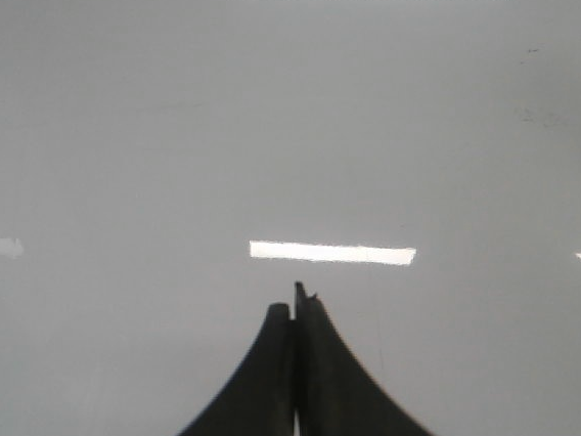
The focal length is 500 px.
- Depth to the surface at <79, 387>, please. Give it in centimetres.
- The distance between the lens and the surface at <79, 387> is 36.4 cm.
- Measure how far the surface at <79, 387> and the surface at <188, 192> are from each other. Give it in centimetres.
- From the surface at <79, 387> to the surface at <188, 192> it is 15.8 cm.
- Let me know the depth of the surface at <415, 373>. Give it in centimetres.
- Looking through the camera, the surface at <415, 373> is about 36.5 cm away.
